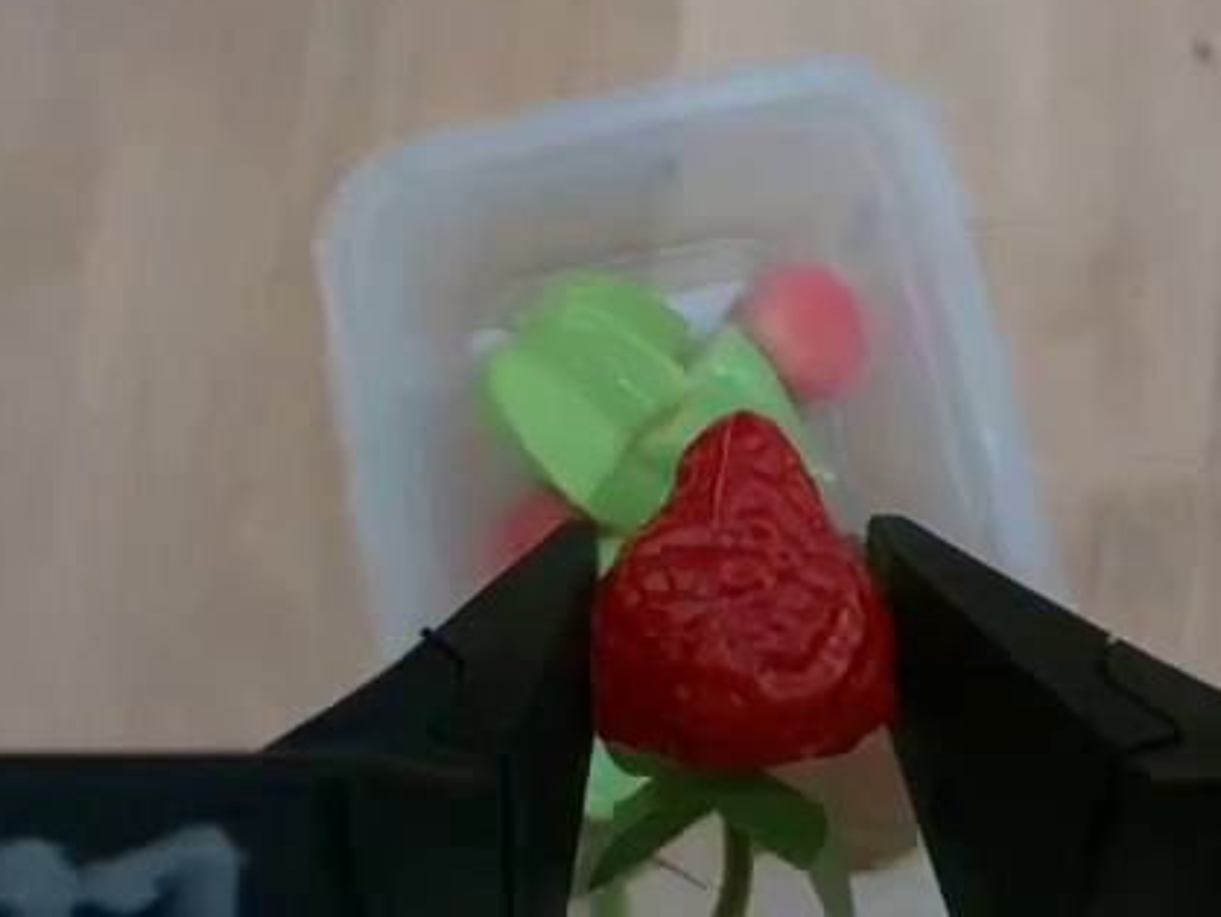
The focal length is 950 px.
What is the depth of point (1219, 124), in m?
0.238
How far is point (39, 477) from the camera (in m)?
0.225
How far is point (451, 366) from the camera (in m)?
0.229
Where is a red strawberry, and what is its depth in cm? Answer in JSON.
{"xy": [743, 673], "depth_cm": 8.3}
